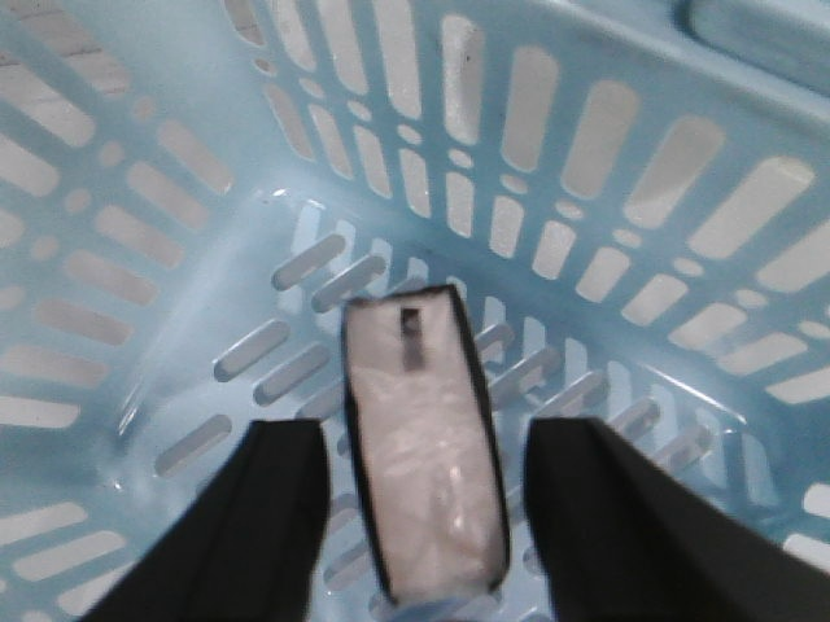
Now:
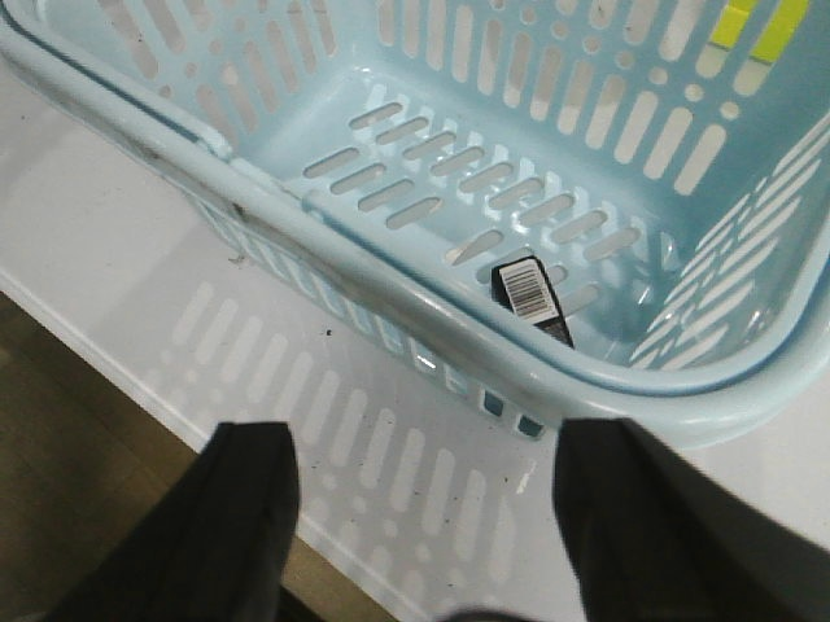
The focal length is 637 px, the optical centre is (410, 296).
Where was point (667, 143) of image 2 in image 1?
[760, 354]
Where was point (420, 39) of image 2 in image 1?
[353, 165]
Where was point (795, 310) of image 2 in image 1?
out of view
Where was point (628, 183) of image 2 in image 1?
[691, 365]
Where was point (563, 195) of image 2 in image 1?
[592, 377]
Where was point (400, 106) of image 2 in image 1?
[342, 241]
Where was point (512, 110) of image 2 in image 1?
[506, 259]
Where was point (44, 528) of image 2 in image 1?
hidden
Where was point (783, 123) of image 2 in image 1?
out of view
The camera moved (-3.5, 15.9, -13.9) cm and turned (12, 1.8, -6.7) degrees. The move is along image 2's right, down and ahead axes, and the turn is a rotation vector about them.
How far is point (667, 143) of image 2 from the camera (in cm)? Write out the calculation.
Same point in image 1: (760, 354)
Lens distortion: small
Without the rotation = (760, 354) rotated by (-12, -1.8, 6.7) degrees = (733, 532)
Disparity in y = 532 - 143 = 389 px
Pixels from centre = 532 - 296 = 236 px
Depth = (focal length * move down - pixels from centre * move ahead) / disparity = (637 * 15.9 - 236 * (-13.9)) / 389 = (10128.3 - (-3280.4)) / 389 = 13408.7 / 389 = 34.5 cm
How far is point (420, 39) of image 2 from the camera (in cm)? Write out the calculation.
Same point in image 1: (353, 165)
Lens distortion: small
Without the rotation = (353, 165) rotated by (-12, -1.8, 6.7) degrees = (342, 293)
Disparity in y = 293 - 39 = 254 px
Pixels from centre = 293 - 296 = -3 px
Depth = (focal length * move down - pixels from centre * move ahead) / disparity = (637 * 15.9 - (-3) * (-13.9)) / 254 = (10128.3 - 41.7) / 254 = 10086.6 / 254 = 39.7 cm
